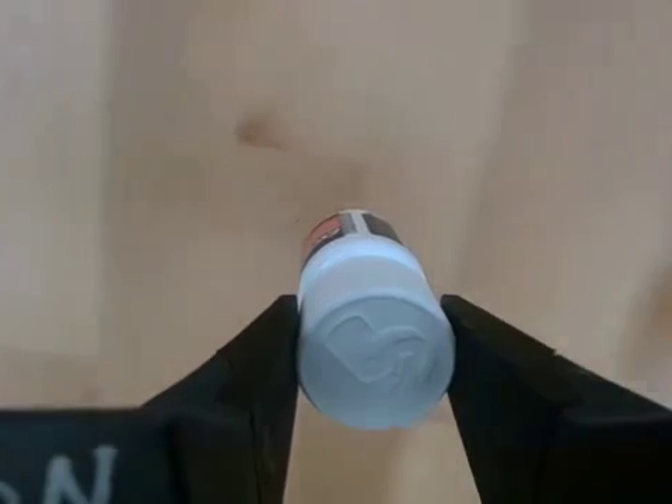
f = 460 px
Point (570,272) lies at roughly 0.198m from the camera.
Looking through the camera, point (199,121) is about 0.158m away.
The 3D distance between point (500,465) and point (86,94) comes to 0.162m.
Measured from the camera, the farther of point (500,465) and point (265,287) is point (265,287).
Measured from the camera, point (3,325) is 0.168m away.
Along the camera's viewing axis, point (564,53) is 0.170m out.
